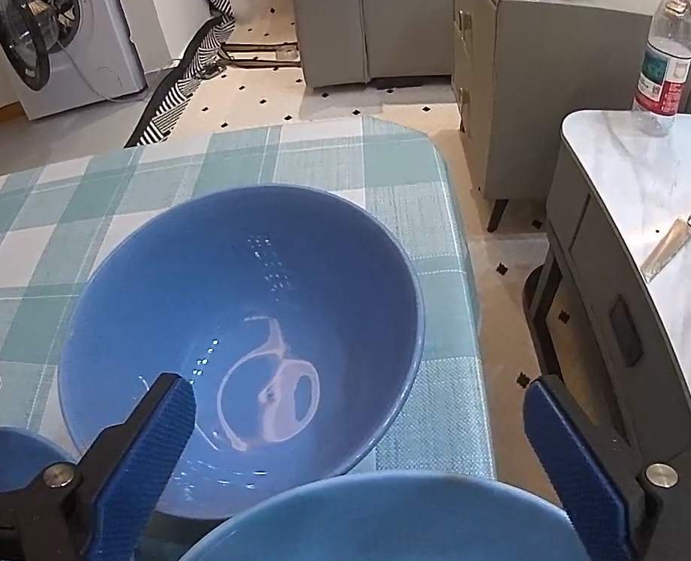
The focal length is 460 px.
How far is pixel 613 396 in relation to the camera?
458mm

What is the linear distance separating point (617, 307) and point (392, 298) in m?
0.359

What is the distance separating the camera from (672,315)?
0.344 m

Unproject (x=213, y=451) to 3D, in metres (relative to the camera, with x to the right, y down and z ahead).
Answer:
(-0.069, 0.089, 0.222)

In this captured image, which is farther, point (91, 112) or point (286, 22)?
point (286, 22)

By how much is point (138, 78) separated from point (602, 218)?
1614mm

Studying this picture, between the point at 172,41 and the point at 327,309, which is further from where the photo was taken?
the point at 172,41

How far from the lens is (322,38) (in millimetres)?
1151

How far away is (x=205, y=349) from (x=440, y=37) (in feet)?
3.789

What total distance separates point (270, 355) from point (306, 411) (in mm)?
39

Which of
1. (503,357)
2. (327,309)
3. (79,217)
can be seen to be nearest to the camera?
(327,309)

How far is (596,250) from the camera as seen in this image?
0.478 meters

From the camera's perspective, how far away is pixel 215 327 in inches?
10.10

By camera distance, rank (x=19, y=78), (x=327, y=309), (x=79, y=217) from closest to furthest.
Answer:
(x=327, y=309) < (x=79, y=217) < (x=19, y=78)

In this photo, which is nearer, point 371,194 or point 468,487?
point 468,487

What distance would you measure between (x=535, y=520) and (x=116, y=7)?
5.716 ft

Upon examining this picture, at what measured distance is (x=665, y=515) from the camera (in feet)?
0.179

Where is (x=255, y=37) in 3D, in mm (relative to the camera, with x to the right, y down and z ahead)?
(-375, -986, 1668)

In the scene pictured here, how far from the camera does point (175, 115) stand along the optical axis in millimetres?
1354

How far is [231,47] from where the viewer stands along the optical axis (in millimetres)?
1612

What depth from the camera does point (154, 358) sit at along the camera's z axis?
23.1 cm

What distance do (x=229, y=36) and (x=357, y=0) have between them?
0.894m

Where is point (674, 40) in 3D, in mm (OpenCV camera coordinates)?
(404, -290, 400)
